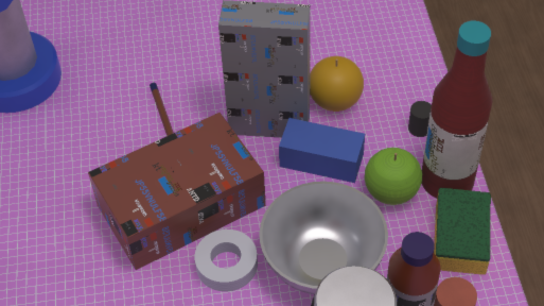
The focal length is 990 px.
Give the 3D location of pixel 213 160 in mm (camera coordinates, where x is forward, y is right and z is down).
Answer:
(1049, -62, 8)

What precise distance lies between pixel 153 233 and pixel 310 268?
16.7 cm

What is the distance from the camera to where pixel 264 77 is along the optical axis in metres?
1.067

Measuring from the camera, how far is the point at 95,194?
3.495 feet

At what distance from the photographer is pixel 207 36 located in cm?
125.2

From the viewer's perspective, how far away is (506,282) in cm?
101.9

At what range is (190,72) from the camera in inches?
47.81

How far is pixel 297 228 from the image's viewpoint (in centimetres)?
105.4

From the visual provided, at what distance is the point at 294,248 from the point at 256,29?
0.765ft

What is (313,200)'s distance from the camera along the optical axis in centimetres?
105.3

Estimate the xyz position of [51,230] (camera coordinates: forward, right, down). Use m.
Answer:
(1.076, -0.239, 0.083)

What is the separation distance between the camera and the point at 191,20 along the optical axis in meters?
1.271

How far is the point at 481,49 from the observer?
0.921 metres

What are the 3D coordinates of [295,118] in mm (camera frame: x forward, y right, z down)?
(1116, 26, -39)
